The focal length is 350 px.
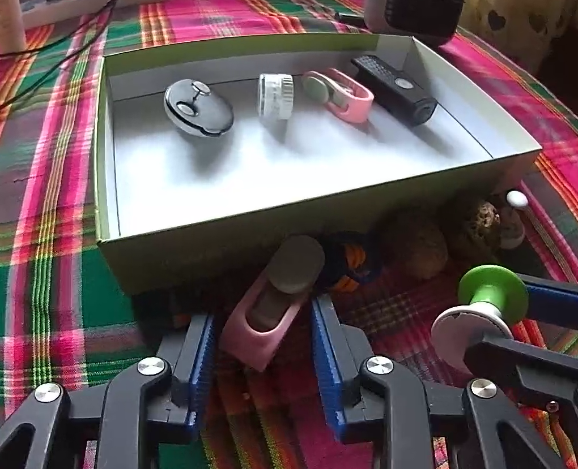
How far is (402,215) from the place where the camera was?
0.472 feet

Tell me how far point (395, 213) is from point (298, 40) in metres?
0.148

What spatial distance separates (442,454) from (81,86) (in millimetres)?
302

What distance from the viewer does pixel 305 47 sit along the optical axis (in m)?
0.221

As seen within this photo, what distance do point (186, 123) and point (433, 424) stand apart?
161mm

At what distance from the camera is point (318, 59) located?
0.232m

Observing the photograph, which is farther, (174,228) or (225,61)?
(225,61)

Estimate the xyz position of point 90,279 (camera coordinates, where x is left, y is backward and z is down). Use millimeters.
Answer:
(81, -127, 20)

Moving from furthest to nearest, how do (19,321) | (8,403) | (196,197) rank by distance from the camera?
(196,197) → (19,321) → (8,403)

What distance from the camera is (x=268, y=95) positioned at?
7.06 inches

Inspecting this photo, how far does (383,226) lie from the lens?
14.8 centimetres

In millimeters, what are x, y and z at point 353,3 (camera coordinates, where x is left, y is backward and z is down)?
(-99, -414, -326)

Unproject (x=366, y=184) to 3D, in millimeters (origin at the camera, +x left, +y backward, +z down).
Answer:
(-28, -124, -18)

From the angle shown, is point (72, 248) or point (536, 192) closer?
point (72, 248)

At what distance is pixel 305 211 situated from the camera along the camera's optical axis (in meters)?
0.120

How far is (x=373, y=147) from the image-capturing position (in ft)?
0.648

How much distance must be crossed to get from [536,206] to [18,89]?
398 millimetres

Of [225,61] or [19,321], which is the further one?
[225,61]

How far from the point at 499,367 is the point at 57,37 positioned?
0.444m

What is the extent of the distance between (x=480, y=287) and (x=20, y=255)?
0.197 m

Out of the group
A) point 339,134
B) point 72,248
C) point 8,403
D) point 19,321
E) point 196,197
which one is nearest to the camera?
point 8,403

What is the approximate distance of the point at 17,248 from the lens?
0.127 m

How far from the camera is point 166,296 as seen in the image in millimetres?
129
